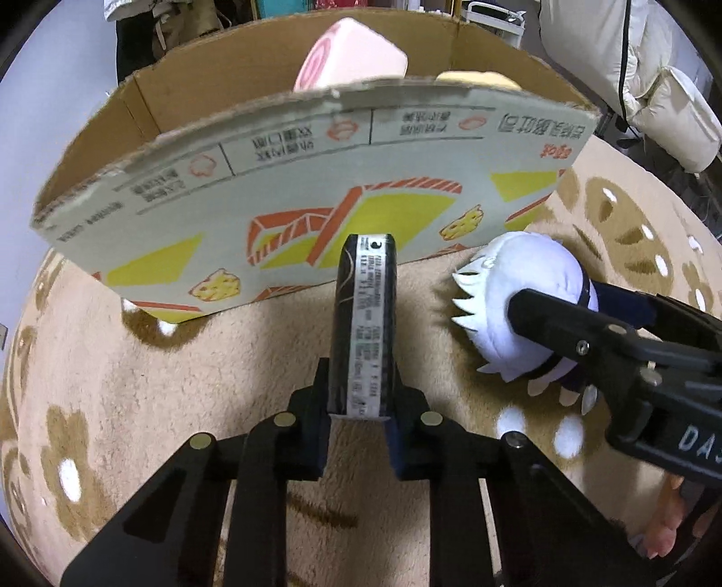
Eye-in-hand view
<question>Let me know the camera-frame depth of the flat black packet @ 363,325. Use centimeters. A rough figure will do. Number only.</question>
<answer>9</answer>
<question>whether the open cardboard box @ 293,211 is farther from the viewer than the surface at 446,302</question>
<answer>nope</answer>
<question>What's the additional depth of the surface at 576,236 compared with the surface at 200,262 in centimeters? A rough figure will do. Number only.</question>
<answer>7</answer>
